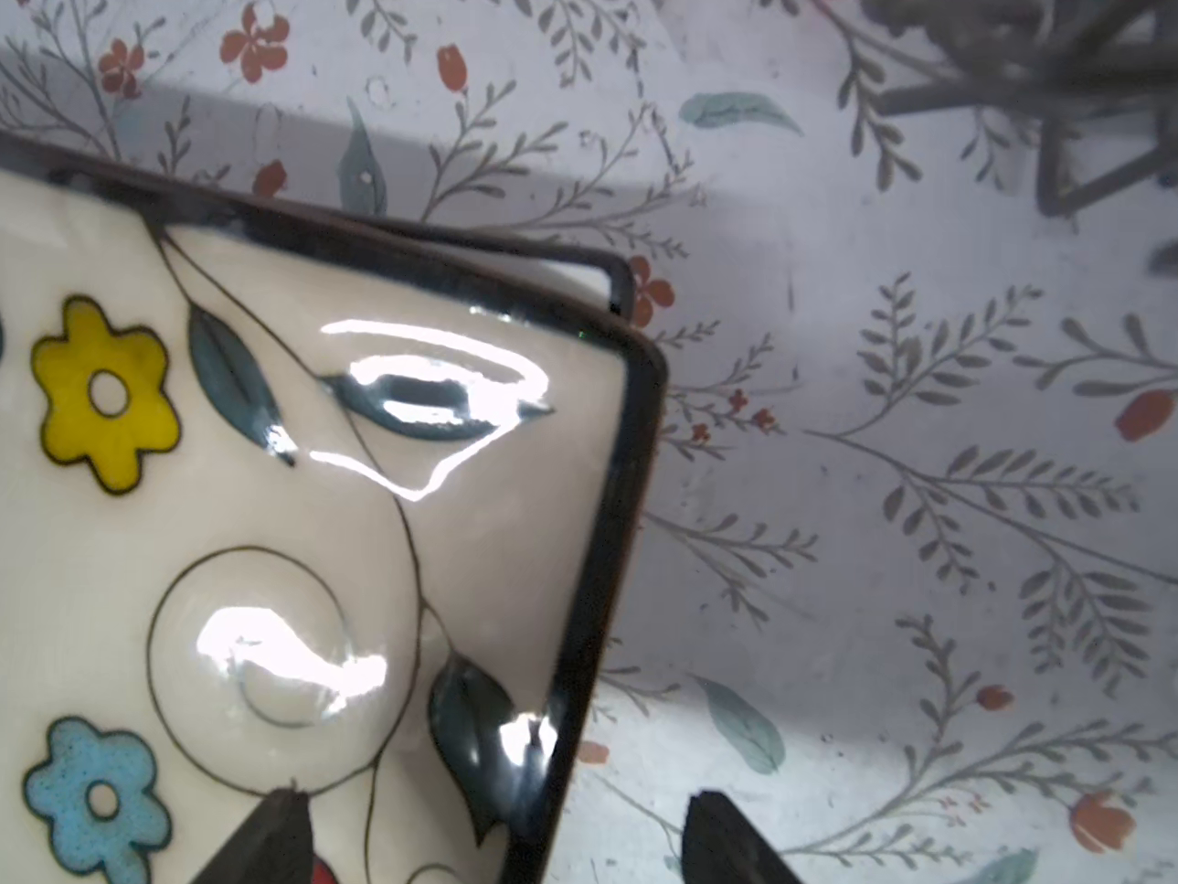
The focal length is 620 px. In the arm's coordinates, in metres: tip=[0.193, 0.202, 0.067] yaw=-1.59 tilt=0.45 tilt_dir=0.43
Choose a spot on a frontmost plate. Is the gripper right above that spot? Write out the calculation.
Frontmost plate: pixel (135, 494)
Going straight down, the gripper lands at: (502, 790)
Gap right in the picture ≈ -0.074 m
Gap up in the picture ≈ 0.046 m
Picture right, in the arm's axes = (cos(yaw), sin(yaw)) = (cos(-1.59), sin(-1.59)) = (-0.019, -1.000)
Picture up, in the arm's axes = (-sin(yaw), cos(yaw)) = (1.000, -0.019)
Move = gap right × picture right + gap up × picture up = -0.074 × (-0.019, -1.000) + 0.046 × (1.000, -0.019) = (0.047, 0.073) m
New position = tip + move = (0.193, 0.202) + (0.047, 0.073) = (0.240, 0.275) m
Length of the move = √(0.047² + 0.073²) = 0.087 m
Lined up (within 0.02 m)? 0.087 ≥ 0.02, so no
